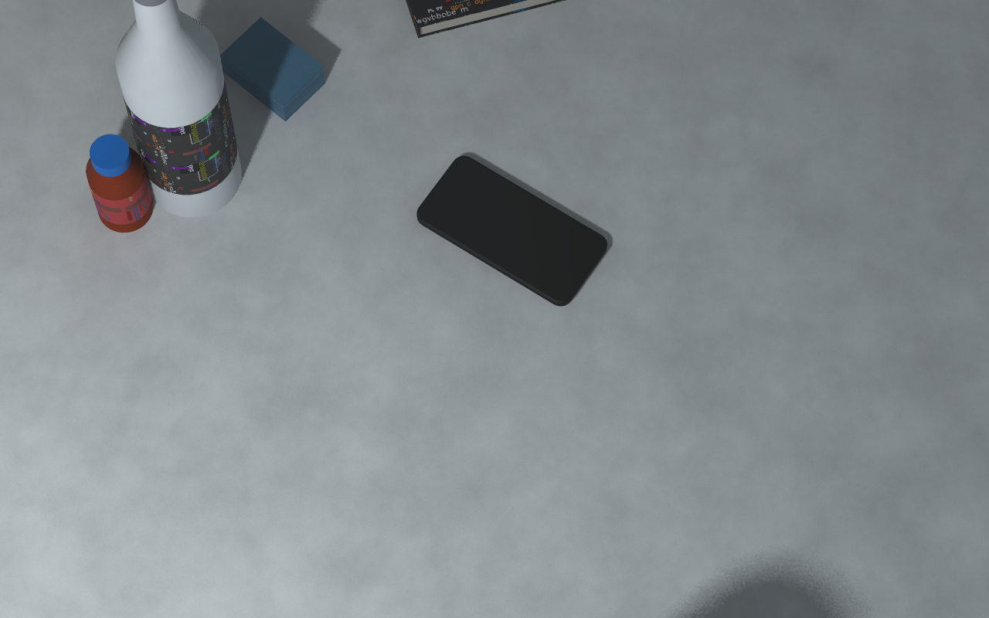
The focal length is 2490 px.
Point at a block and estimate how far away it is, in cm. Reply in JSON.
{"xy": [273, 69], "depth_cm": 199.7}
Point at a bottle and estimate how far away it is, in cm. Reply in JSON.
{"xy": [118, 185], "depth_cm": 190.1}
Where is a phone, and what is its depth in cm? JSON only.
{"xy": [511, 230], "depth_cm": 196.1}
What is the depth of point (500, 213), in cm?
196.7
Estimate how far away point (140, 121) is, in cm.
184.4
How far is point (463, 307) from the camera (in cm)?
194.3
